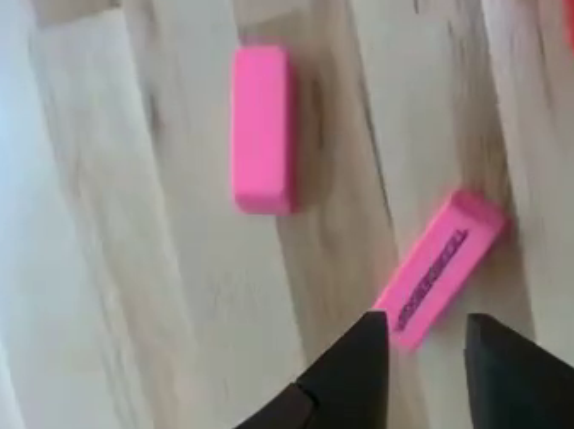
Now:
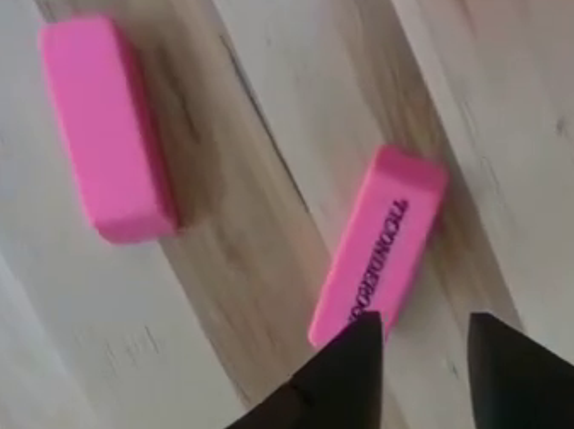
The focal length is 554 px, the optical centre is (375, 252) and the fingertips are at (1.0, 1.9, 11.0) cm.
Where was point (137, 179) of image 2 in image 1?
[272, 169]
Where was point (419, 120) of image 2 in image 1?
[494, 174]
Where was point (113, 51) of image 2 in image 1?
[280, 76]
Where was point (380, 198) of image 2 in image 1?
[448, 225]
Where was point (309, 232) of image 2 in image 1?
[387, 237]
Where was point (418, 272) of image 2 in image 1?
[462, 290]
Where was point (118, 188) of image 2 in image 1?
[257, 172]
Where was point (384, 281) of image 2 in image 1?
[434, 290]
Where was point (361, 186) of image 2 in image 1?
[437, 213]
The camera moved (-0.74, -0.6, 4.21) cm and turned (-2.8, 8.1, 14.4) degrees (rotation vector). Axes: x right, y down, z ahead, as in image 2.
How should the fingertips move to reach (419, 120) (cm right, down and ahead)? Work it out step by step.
In image 1: (494, 174)
Lens distortion: small
Corrected for the turn = (494, 174) rotated by (2.8, -8.1, -14.4) degrees = (389, 131)
Parallax in x = 389 - 419 = -30 px
Pixels from centre = 389 - 375 = 14 px
Depth = (focal length * move right - pixels from centre * move ahead) / parallax = (554 * (-0.74) - 14 * 4.21) / (-30) = (-409.96 - 58.94) / (-30) = -468.9 / (-30) = 15.6 cm
Right of the camera = (x - centre x) * depth / focal length = (419 - 375) * 15.6 / 554 = 1.2 cm
Down from the camera = (y - centre y) * depth / focal length = (120 - 252) * 15.6 / 554 = -3.7 cm
From the fingertips = (right, down, depth) - fingertips = (1.2, -3.7, 15.6) - (1.0, 1.9, 11.0) = (0.2, -5.6, 4.6) cm
Would the fingertips close on that exact spot? no
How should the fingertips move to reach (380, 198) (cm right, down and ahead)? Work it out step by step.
In image 1: (448, 225)
Lens distortion: small
Corrected for the turn = (448, 225) rotated by (2.8, -8.1, -14.4) degrees = (358, 191)
Parallax in x = 358 - 380 = -22 px
Pixels from centre = 358 - 375 = -17 px
Depth = (focal length * move right - pixels from centre * move ahead) / parallax = (554 * (-0.74) - (-17) * 4.21) / (-22) = (-409.96 - (-71.57)) / (-22) = -338.39 / (-22) = 15.4 cm
Right of the camera = (x - centre x) * depth / focal length = (380 - 375) * 15.4 / 554 = 0.1 cm
Down from the camera = (y - centre y) * depth / focal length = (198 - 252) * 15.4 / 554 = -1.5 cm
From the fingertips = (right, down, depth) - fingertips = (0.1, -1.5, 15.4) - (1.0, 1.9, 11.0) = (-0.9, -3.4, 4.4) cm
Would the fingertips close on that exact spot? no
